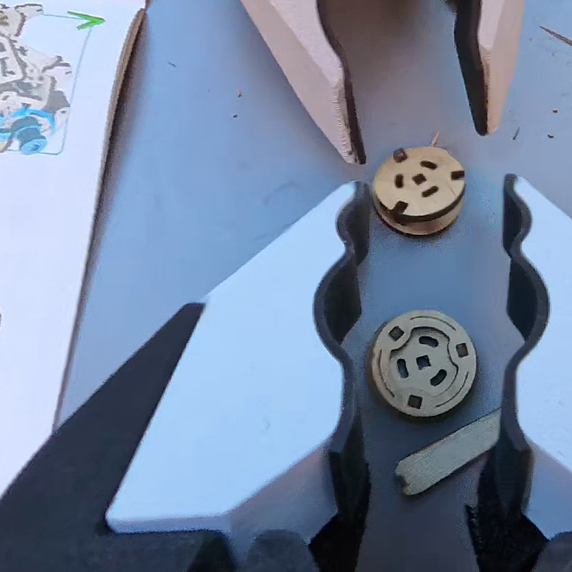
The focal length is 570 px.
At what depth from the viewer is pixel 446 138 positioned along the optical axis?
0.158 m

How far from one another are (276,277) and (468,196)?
77 mm

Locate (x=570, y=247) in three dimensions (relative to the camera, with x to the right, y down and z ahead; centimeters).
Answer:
(5.2, -0.7, 9.6)

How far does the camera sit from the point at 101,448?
8.2cm

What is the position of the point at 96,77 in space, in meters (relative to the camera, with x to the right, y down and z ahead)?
(-0.047, -0.057, 0.168)

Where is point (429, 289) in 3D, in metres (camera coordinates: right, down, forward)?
(0.040, 0.001, 0.150)

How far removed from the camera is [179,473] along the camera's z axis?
7.6 centimetres

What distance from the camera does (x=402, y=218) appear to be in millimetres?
147

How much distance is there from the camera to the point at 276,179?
162 mm

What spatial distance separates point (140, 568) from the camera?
6.8 cm

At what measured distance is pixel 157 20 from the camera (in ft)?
0.581

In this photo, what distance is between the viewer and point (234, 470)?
0.074 metres

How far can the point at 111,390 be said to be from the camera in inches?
3.53
